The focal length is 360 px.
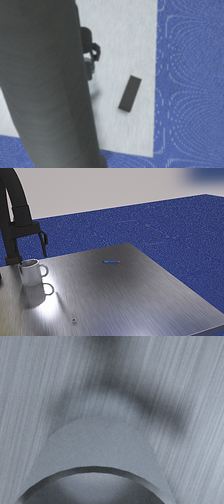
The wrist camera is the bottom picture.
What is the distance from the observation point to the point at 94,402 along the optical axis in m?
0.24

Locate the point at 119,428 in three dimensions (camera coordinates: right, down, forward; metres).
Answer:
(0.004, 0.005, 0.218)

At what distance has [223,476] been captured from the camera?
0.25m

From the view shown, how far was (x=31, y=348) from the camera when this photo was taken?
228 mm

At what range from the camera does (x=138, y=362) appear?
0.23m

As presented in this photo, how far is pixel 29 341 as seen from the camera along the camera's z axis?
0.23 meters

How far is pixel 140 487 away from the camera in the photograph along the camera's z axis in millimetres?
247

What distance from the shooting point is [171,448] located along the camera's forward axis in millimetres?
245

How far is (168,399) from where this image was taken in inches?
9.34

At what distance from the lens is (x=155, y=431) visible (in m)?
0.24

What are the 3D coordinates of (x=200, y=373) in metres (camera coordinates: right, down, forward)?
(0.057, -0.030, 0.234)
